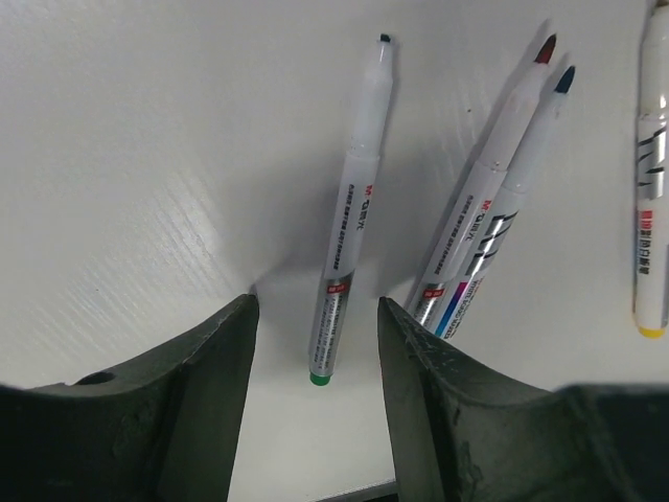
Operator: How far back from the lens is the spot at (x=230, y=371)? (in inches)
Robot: 4.4 inches
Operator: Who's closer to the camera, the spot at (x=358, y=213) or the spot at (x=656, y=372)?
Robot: The spot at (x=358, y=213)
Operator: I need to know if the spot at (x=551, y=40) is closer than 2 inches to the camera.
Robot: No
